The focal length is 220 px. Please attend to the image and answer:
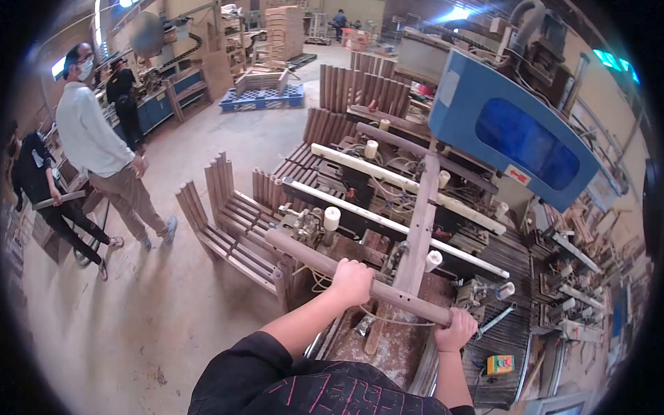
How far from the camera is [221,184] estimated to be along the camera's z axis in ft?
3.57

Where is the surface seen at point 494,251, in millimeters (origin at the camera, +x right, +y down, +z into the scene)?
(780, 210, 808)

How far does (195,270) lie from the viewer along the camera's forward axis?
1246 mm

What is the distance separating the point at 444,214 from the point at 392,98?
78.3 cm

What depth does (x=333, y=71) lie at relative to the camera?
3.908 feet

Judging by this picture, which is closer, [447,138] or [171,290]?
[447,138]

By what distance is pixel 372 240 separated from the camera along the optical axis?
89.3cm

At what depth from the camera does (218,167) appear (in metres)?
1.02

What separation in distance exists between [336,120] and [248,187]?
1.25 meters

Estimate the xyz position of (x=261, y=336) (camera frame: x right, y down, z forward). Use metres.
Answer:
(-0.122, 0.224, 0.312)

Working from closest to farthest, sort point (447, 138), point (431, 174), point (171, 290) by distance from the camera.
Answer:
point (447, 138) → point (431, 174) → point (171, 290)

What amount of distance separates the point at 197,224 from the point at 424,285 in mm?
1101

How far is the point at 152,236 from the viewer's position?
124.5 cm

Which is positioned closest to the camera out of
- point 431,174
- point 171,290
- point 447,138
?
point 447,138

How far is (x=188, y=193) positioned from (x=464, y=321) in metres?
1.17

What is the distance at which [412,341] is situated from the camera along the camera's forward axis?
0.73 meters

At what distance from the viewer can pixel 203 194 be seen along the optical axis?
1.83m

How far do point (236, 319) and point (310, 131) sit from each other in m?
1.41

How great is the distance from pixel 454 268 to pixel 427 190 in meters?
0.33

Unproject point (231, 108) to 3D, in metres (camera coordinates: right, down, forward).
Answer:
(-1.344, -1.327, 2.445)

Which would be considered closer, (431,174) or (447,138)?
(447,138)

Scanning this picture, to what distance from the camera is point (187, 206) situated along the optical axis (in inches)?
35.36
